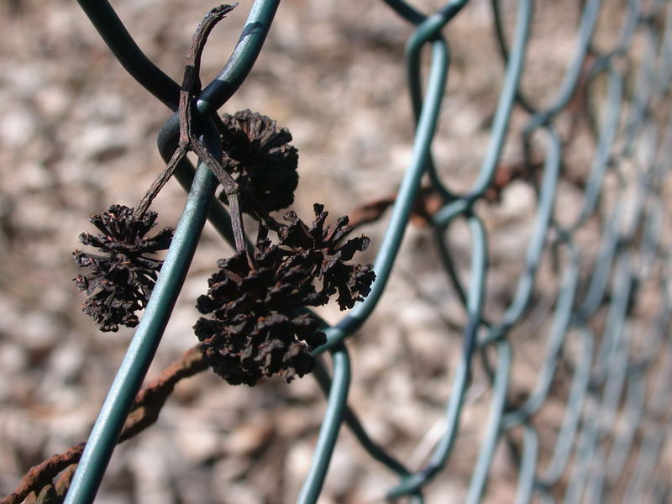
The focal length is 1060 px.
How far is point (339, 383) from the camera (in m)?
0.184
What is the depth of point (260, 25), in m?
0.149
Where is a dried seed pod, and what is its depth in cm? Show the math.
Position in the image: (278, 301)
Endpoints: (212, 366), (350, 228)
Apparent size = √((350 - 212)² + (366 - 228)²) = 195 px
Physical size ≈ 2.6 cm
Depth = focal length × physical size / apparent size = 1060 × 2.6 / 195 = 14.1 cm
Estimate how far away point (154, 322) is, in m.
0.133
